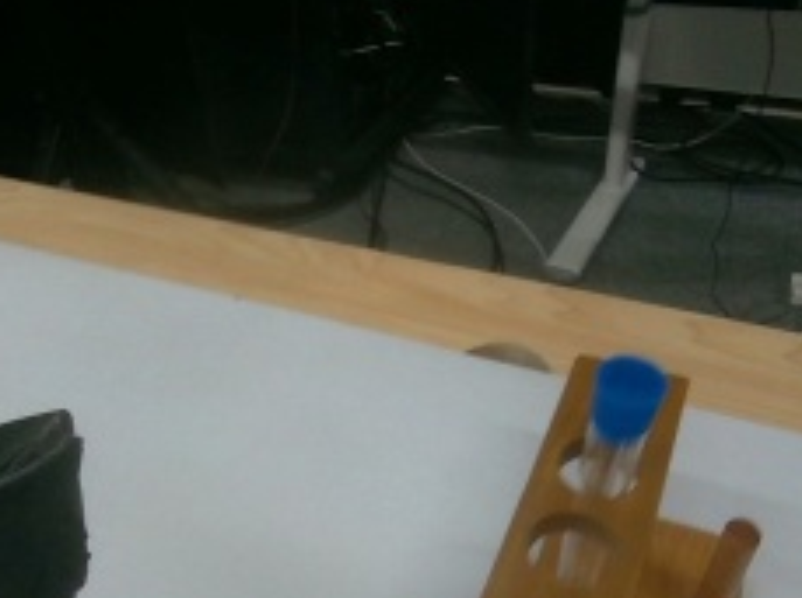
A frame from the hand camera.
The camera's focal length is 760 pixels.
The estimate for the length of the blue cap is 2.0 centimeters.
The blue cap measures 1.4 centimeters across.
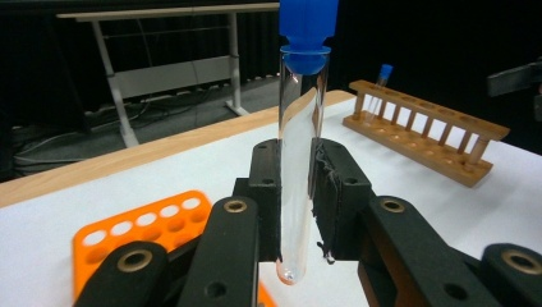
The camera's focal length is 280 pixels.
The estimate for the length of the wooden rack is 21.5 centimeters.
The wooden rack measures 9.3 centimeters across.
